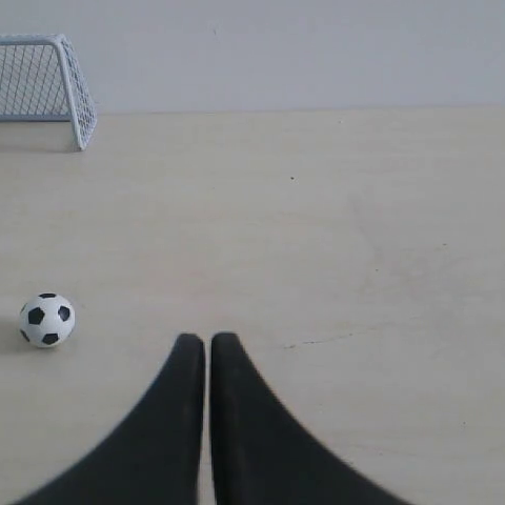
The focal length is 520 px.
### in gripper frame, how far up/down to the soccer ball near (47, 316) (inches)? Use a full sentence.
In the gripper's own frame, the vertical correction needed to align with the soccer ball near (47, 316) is 4 in down.

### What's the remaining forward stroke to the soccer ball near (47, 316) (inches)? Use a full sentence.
The forward offset of the soccer ball near (47, 316) from the gripper's fingertips along the approach axis is 8 in.

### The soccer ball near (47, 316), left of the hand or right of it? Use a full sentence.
To bring the tool in line with the soccer ball near (47, 316), nudge it left.

